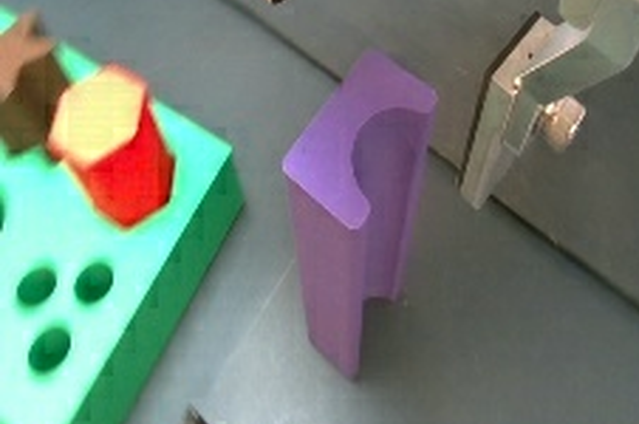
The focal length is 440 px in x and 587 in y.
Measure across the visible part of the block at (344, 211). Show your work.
True size ~ 14.6 cm
Edges: (319, 349), (375, 52)
Size in the image = sqrt((375 - 319)**2 + (349 - 52)**2) = 302 px
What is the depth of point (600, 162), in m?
0.29
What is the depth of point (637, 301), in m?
0.29
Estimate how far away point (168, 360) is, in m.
0.28
